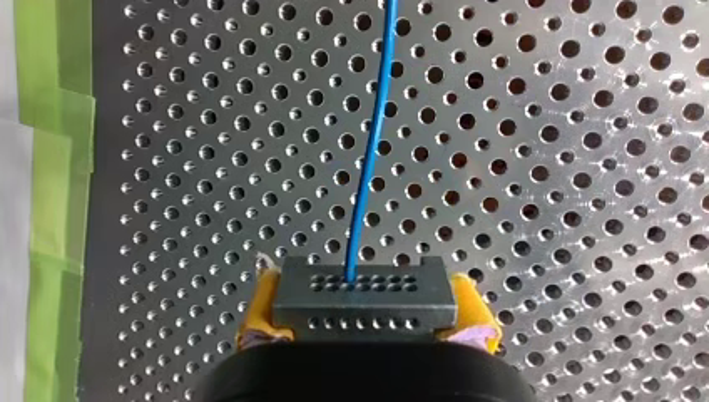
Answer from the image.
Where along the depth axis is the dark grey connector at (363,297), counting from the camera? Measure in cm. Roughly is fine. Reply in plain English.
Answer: Along the camera's viewing axis, the dark grey connector at (363,297) is 11 centimetres out.
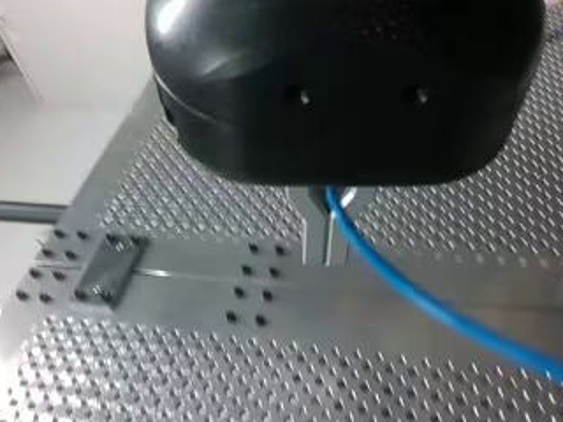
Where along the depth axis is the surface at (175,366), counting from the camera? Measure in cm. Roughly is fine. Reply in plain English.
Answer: Along the camera's viewing axis, the surface at (175,366) is 50 centimetres out.
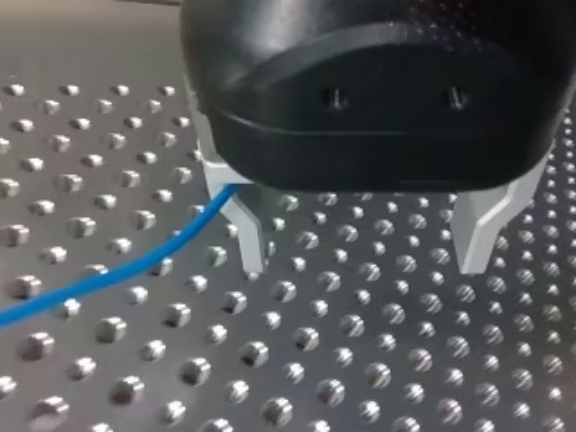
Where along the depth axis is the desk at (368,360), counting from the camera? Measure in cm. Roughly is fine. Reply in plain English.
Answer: Along the camera's viewing axis, the desk at (368,360) is 19 centimetres out.
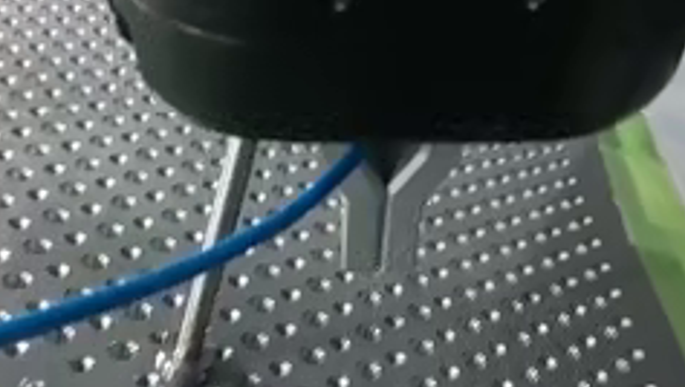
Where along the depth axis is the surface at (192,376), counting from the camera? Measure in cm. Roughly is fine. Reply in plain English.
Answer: Along the camera's viewing axis, the surface at (192,376) is 27 centimetres out.
